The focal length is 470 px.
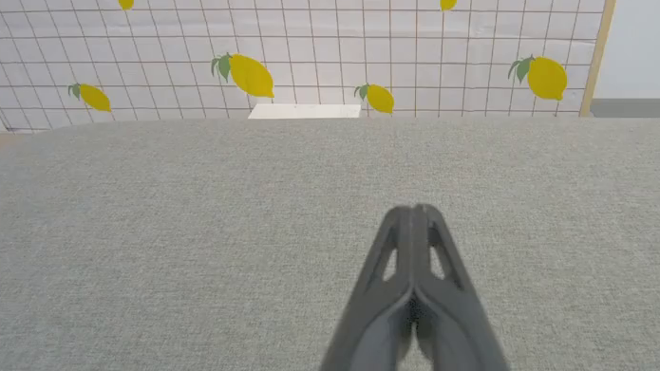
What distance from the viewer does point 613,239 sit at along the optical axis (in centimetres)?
25.9

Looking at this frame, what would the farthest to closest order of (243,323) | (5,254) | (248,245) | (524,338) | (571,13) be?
(571,13) → (5,254) → (248,245) → (243,323) → (524,338)

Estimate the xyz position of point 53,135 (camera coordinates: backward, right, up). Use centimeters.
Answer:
(-48.6, -26.7, 4.9)

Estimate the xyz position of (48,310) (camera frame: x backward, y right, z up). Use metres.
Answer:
(-0.271, -0.152, -0.068)

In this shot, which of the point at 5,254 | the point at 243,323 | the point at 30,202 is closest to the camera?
the point at 243,323

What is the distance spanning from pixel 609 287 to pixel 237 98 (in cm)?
86.8

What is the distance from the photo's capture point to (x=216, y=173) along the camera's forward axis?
1.208 feet

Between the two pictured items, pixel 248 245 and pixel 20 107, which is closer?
pixel 248 245

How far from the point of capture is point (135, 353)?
239 mm

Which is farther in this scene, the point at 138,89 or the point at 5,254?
the point at 138,89

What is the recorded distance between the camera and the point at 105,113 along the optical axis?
1056mm

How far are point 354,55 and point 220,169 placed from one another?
599 millimetres

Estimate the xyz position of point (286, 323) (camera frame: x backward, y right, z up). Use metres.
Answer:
(-0.240, -0.022, -0.070)

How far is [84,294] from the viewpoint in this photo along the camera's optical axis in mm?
277

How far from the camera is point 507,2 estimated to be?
80.3cm

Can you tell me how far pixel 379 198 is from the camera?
0.316m

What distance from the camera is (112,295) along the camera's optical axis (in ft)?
0.894

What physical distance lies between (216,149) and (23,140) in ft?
0.717

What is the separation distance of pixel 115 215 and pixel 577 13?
824 millimetres

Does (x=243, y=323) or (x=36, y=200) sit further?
(x=36, y=200)

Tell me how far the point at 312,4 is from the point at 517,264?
0.730 meters

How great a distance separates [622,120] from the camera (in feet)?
1.358

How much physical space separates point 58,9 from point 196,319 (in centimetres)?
91.5
